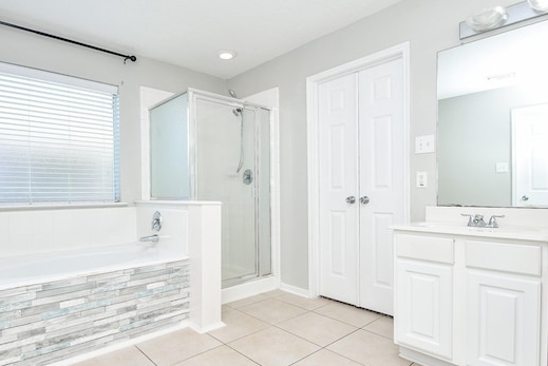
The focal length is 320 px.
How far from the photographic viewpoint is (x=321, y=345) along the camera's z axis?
2.02 meters

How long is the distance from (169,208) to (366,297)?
1763mm

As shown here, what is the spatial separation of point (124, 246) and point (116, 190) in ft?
1.75

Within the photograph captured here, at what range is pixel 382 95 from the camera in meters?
2.53

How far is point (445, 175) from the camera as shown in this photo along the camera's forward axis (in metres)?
2.15

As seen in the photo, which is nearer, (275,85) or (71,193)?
(71,193)

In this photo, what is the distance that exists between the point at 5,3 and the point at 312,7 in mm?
2186

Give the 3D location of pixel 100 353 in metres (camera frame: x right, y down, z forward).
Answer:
(-1.04, 1.02, 1.81)

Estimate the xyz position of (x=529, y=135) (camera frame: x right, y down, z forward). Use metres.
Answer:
(1.43, -0.27, 1.89)

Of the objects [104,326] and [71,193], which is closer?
[104,326]

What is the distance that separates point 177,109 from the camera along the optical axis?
2787 mm

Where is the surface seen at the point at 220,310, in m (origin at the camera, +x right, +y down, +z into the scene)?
(-0.40, 0.94, 2.29)

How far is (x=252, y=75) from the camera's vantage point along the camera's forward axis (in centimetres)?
351

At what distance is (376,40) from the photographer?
98.8 inches

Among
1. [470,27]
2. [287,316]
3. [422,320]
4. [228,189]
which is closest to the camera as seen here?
[422,320]

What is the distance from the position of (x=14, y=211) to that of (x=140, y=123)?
1.29 metres

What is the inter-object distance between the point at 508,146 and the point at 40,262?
3.19 metres

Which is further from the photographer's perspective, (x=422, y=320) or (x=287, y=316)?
(x=287, y=316)

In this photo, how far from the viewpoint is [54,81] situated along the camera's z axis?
8.48ft

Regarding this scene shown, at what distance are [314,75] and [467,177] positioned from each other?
153cm

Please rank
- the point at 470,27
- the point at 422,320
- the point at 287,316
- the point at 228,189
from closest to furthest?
the point at 422,320 < the point at 470,27 < the point at 287,316 < the point at 228,189

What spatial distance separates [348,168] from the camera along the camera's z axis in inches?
108

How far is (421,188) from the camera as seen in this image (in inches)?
89.0
